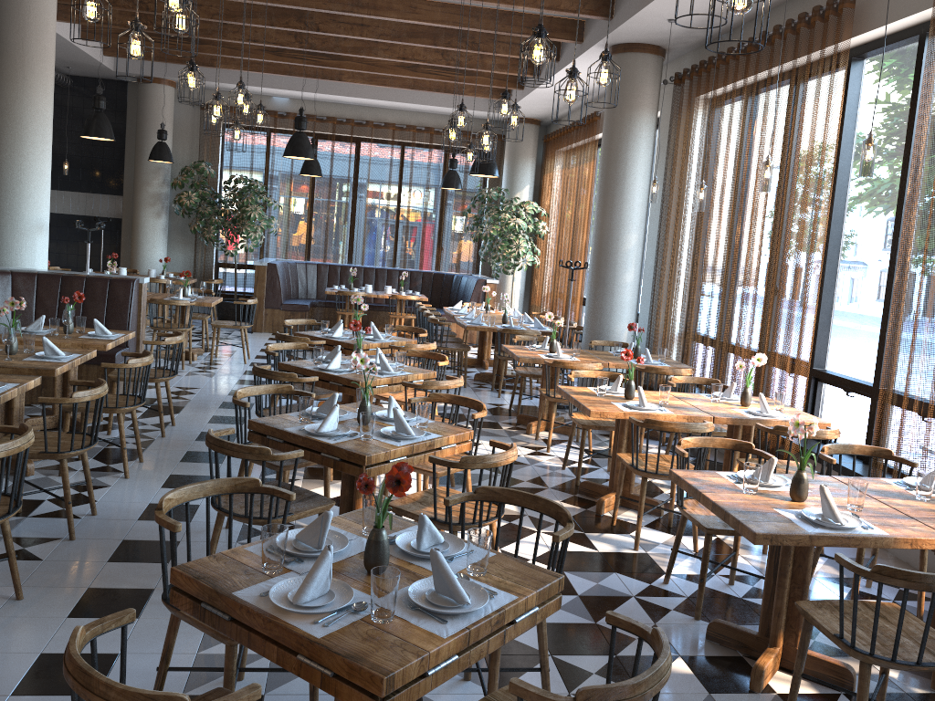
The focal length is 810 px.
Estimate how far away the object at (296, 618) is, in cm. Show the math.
Opposite edges: (245, 588), (357, 620)
Real span ≈ 32.3 cm
Span in pixels = √((357 − 245)² + (620 − 588)²) = 116 px
Depth = focal length × real span ÷ span in pixels = 810 × 32.3 ÷ 116 = 225.5 cm
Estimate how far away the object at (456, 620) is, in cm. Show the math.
Opposite edges: (395, 613), (516, 597)
Real span ≈ 34.7 cm
Span in pixels = √((516 − 395)² + (613 − 597)²) = 122 px
Depth = focal length × real span ÷ span in pixels = 810 × 34.7 ÷ 122 = 230.4 cm
